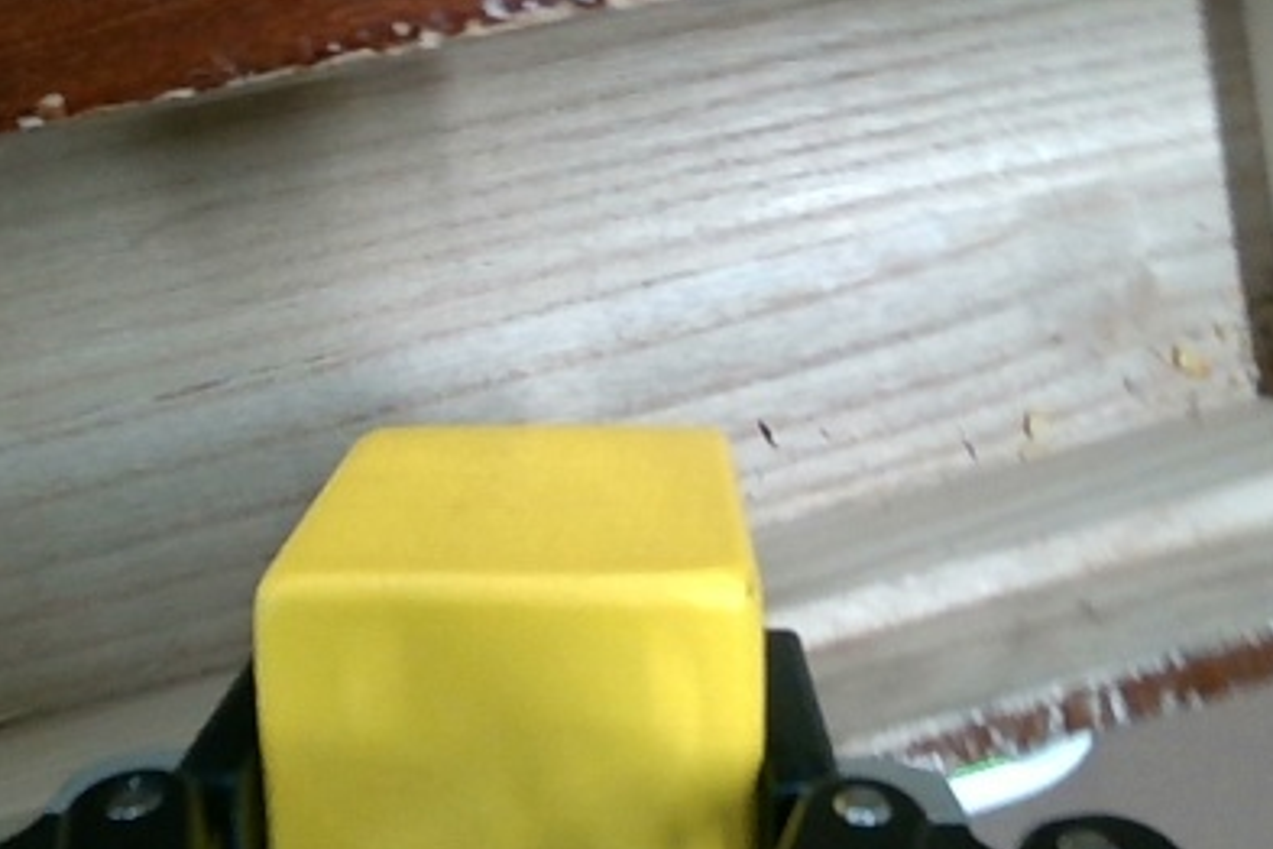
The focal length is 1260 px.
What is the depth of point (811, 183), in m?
0.251
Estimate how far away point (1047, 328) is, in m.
0.260
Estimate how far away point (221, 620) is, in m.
0.242
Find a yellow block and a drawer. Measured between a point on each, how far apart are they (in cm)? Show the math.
Yellow block: pixel (510, 639), depth ≈ 11.9 cm
Drawer: pixel (1064, 251), depth ≈ 25.9 cm
Difference in the image plane ≈ 10.8 cm
Depth difference = 25.9 − 11.9 = 14.0 cm
Distance = √(difference in the image plane² + depth difference²) = √(10.8² + 14.0²) = 17.7 cm
